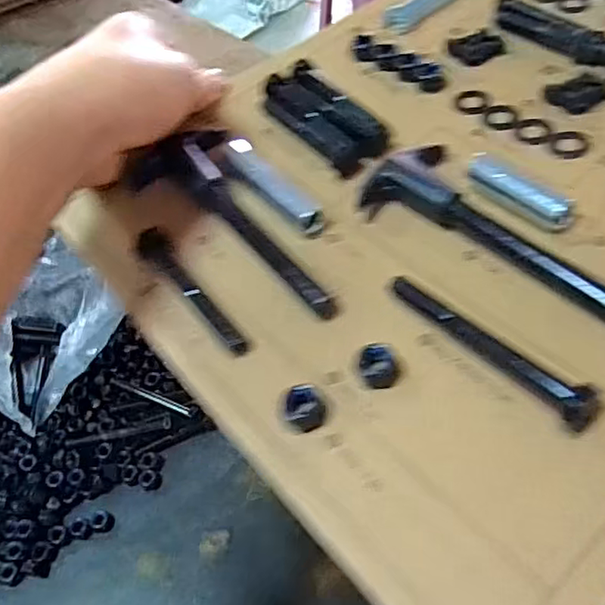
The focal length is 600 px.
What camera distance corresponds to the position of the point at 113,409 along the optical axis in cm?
56.1

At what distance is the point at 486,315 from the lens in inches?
9.36

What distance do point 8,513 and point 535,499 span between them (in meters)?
0.453

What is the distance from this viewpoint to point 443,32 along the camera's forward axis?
357 millimetres

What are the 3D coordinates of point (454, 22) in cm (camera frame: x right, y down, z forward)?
(9.3, -17.1, 36.0)

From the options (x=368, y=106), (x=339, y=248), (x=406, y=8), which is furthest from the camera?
(x=406, y=8)

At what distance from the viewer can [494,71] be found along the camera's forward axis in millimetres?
332

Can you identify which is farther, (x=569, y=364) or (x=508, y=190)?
(x=508, y=190)

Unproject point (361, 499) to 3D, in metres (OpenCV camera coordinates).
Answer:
(0.020, 0.067, 0.206)

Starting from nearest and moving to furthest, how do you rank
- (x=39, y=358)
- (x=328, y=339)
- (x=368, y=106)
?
(x=328, y=339) < (x=368, y=106) < (x=39, y=358)

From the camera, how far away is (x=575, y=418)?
0.657 feet

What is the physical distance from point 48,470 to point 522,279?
43.8cm

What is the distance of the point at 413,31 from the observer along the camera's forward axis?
360 millimetres

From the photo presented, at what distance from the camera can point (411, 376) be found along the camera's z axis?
0.231 m

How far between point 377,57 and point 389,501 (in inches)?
9.85

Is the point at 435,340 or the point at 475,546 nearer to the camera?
the point at 475,546

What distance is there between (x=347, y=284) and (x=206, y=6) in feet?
8.920

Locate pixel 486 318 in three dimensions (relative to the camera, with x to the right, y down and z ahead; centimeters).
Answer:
(7.3, 0.6, 23.7)

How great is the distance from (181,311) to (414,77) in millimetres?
186

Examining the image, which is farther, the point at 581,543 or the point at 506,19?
the point at 506,19

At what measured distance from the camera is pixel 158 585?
472 mm

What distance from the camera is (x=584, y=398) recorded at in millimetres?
194

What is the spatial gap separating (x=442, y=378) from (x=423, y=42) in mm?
226
